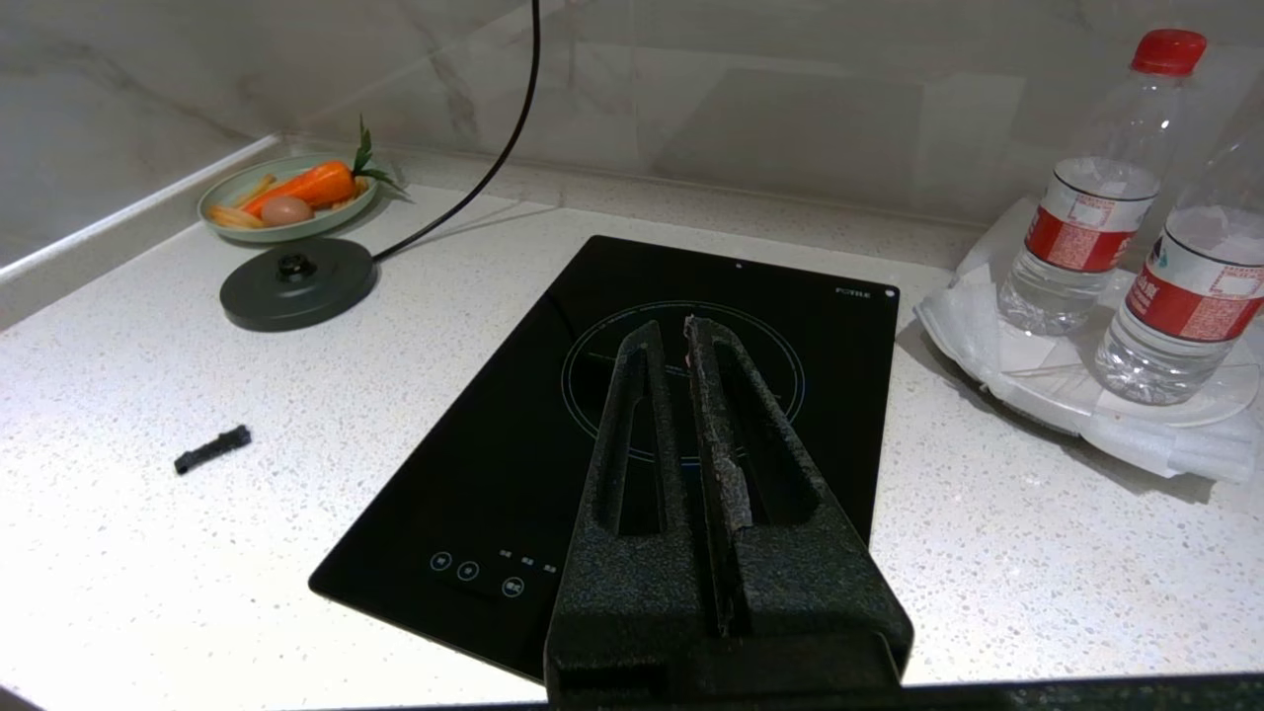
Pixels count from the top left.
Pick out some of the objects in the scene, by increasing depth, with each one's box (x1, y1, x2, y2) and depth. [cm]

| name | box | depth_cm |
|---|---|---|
| clear plastic water bottle | [1094, 124, 1264, 405] | 37.5 |
| black induction cooktop | [310, 236, 899, 678] | 39.6 |
| clear plastic water bottle | [998, 30, 1206, 335] | 42.4 |
| white plastic bag | [914, 198, 1264, 482] | 45.1 |
| small black plastic part | [175, 425, 252, 475] | 48.0 |
| brown egg | [262, 196, 314, 226] | 68.2 |
| orange carrot | [241, 160, 356, 217] | 71.3 |
| green plate | [198, 154, 378, 244] | 74.8 |

